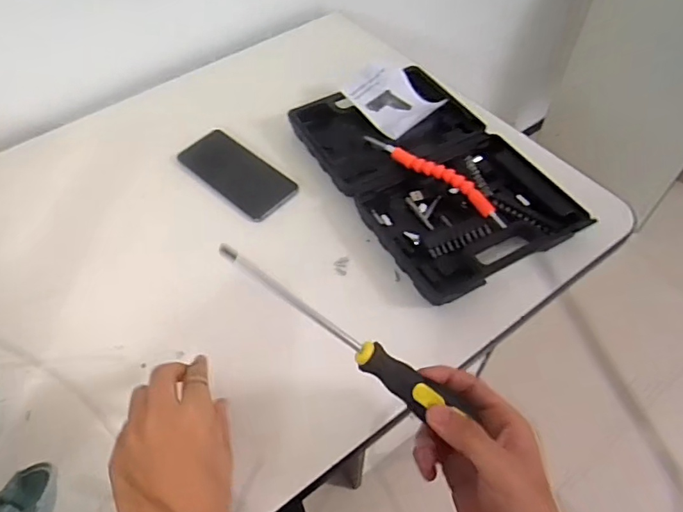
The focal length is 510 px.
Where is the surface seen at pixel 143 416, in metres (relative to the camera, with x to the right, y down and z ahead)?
(-0.142, 0.115, 0.362)

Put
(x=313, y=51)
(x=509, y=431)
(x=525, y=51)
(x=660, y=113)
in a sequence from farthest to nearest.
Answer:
(x=525, y=51)
(x=660, y=113)
(x=313, y=51)
(x=509, y=431)

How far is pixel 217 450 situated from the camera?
35.9 centimetres

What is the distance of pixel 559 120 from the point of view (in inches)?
55.16

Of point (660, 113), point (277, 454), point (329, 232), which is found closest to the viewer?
point (277, 454)

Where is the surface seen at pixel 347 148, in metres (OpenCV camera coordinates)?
(0.008, -0.139, 0.655)

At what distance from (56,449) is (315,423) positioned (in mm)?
244

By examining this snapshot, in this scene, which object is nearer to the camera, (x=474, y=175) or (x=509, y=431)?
(x=509, y=431)

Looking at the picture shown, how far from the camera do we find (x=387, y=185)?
1.986 ft

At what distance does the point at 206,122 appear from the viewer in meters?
0.680

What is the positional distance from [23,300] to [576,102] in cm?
129.8

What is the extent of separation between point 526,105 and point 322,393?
4.016 feet

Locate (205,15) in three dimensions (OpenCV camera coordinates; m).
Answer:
(-0.311, -0.553, 1.142)

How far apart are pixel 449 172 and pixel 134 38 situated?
2.953 ft

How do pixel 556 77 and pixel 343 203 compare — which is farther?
pixel 556 77

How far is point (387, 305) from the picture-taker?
545 mm

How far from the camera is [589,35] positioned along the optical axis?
1.185 meters

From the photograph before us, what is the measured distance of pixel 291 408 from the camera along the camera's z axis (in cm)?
52.6

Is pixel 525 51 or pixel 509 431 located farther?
pixel 525 51

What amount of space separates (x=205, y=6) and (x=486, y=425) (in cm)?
110.2

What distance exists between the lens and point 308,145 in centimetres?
65.4

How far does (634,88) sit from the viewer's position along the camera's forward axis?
1.265 meters

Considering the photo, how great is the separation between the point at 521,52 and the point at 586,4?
0.228 meters
